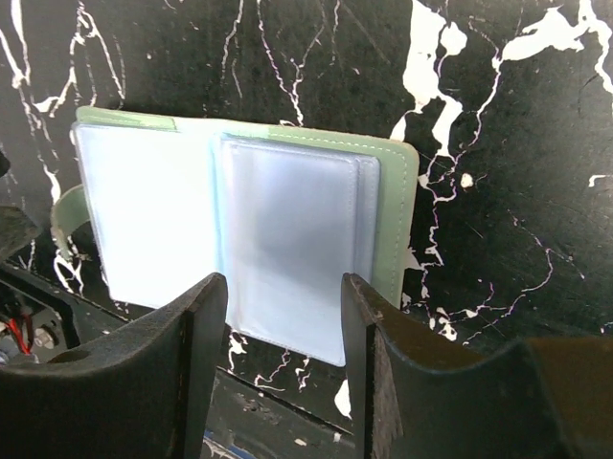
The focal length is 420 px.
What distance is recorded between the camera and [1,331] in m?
0.327

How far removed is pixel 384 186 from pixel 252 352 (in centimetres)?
12.4

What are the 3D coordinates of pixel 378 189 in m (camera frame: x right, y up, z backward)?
(0.025, 0.014, -0.145)

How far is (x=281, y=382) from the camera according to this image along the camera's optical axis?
0.721 ft

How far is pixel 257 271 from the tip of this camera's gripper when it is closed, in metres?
0.031

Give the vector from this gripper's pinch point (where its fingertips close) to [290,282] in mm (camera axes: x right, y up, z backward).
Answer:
(3, -3, -24)

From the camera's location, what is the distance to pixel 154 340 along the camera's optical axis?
84 mm

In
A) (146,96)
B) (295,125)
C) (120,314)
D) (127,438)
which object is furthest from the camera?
(120,314)

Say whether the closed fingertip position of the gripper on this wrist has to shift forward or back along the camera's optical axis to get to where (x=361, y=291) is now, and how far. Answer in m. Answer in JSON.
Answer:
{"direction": "back", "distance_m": 0.028}

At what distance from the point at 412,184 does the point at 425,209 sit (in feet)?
0.036

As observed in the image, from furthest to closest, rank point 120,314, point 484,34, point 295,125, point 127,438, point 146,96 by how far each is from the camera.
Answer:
point 120,314 > point 146,96 > point 295,125 > point 484,34 > point 127,438

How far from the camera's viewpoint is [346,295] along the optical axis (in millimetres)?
133

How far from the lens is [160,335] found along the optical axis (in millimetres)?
87

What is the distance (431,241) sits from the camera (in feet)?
0.493

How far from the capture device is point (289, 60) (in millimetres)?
146

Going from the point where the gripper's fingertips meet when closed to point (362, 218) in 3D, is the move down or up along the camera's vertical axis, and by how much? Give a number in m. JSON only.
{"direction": "up", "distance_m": 0.023}

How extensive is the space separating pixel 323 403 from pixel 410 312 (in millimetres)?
79

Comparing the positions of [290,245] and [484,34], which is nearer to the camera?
[484,34]

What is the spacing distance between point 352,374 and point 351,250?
0.050m

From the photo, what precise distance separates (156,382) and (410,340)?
0.165 ft

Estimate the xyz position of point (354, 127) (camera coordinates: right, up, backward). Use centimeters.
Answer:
(1.7, 3.6, -14.6)

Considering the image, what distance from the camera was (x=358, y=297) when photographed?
0.380 ft

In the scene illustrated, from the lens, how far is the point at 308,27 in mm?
139

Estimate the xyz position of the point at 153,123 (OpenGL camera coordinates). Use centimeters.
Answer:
(-6.5, 4.5, -17.5)

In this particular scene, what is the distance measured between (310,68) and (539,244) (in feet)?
0.316

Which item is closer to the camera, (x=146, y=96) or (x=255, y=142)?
(x=255, y=142)
